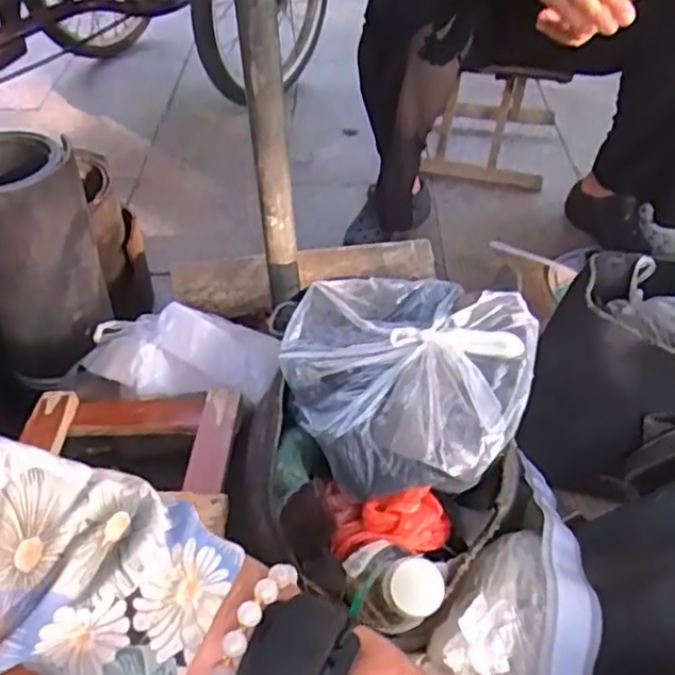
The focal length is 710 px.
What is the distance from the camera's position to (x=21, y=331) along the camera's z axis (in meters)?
0.851

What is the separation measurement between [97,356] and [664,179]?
2.767 feet

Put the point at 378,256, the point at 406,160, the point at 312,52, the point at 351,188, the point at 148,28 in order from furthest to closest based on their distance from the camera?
1. the point at 148,28
2. the point at 312,52
3. the point at 351,188
4. the point at 406,160
5. the point at 378,256

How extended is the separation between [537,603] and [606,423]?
249mm

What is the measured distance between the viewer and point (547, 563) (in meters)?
0.611

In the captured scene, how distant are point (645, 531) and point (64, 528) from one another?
1.808 ft

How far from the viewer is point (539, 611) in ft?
1.883

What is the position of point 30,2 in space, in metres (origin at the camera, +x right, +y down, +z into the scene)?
(-0.665, -0.725, 1.531)

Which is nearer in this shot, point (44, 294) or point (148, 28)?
point (44, 294)

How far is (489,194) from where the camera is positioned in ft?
4.274

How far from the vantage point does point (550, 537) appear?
641 millimetres

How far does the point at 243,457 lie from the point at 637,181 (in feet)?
2.550

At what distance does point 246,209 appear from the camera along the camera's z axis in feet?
4.536

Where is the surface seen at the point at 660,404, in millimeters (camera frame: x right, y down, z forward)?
(316, 65, 690)

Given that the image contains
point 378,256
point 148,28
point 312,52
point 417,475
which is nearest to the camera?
point 417,475

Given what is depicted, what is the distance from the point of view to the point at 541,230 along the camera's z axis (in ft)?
4.031

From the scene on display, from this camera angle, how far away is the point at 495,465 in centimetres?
61.7

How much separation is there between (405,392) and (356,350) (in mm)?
75

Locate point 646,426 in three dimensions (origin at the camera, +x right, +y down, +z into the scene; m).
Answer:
(0.309, 0.089, 0.705)

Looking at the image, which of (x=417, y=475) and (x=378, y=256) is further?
(x=378, y=256)

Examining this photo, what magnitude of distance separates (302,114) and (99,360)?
37.47 inches

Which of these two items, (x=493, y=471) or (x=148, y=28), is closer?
(x=493, y=471)

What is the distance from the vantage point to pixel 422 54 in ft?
2.929
